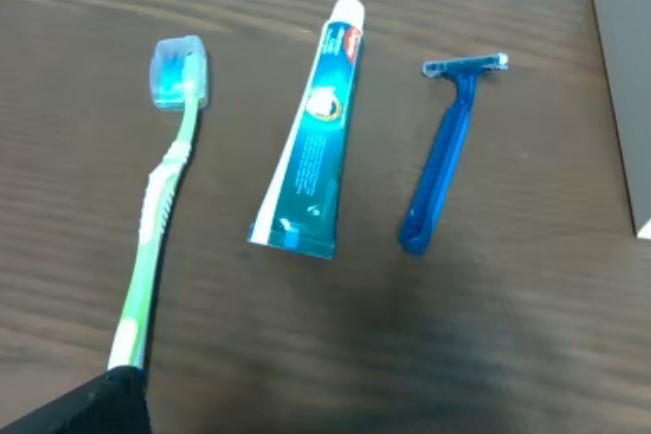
If this photo were mirrored by mistake, on which side of the toothpaste tube seen at (295,226) would the blue razor seen at (463,69) appear, right or left? Left.
If this photo were mirrored left to right, would the blue razor seen at (463,69) end up on the left half? Yes.
Someone who gets it wrong says the green toothbrush seen at (179,63) is on which side of the gripper in the camera view, right or left? Right.
Reading the picture like a line of English text, which of the toothpaste tube seen at (295,226) or the green toothbrush seen at (179,63) would you reach last? The toothpaste tube.
